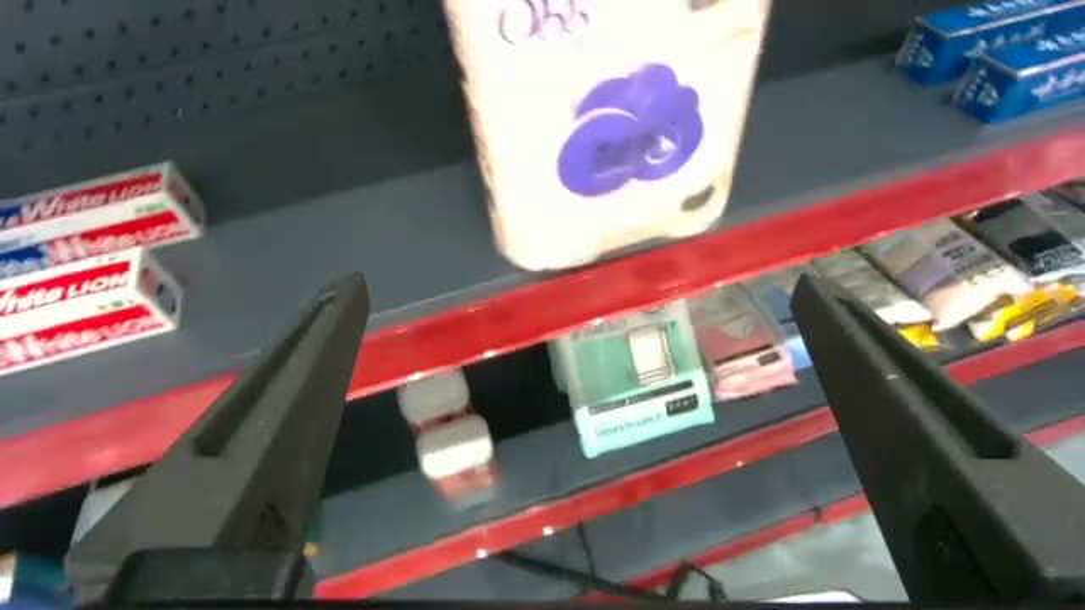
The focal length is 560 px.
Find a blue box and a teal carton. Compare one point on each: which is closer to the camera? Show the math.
Blue box: pixel (1026, 77), depth: about 38.3 cm
Teal carton: pixel (631, 378), depth: about 68.0 cm
Comparison: 38.3 < 68.0
Answer: blue box
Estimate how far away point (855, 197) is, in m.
0.376
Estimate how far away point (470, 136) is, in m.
0.446
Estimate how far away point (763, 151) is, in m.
0.392
